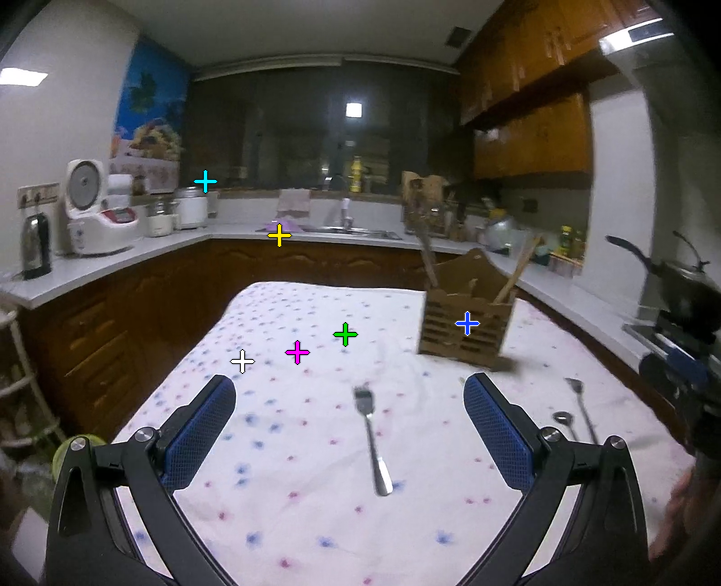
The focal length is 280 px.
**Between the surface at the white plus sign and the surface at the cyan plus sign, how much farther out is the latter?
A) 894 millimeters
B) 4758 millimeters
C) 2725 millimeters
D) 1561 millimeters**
D)

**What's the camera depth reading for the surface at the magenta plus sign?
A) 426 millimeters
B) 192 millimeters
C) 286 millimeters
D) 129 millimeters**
A)

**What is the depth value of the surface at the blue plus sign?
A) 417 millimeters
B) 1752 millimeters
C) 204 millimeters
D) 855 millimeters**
A)

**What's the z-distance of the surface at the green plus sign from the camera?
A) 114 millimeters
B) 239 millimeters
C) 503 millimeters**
C)

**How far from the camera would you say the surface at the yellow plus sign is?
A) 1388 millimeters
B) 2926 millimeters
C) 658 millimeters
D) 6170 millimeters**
A)

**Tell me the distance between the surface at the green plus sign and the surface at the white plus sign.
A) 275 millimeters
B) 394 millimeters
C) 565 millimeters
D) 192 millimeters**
D)

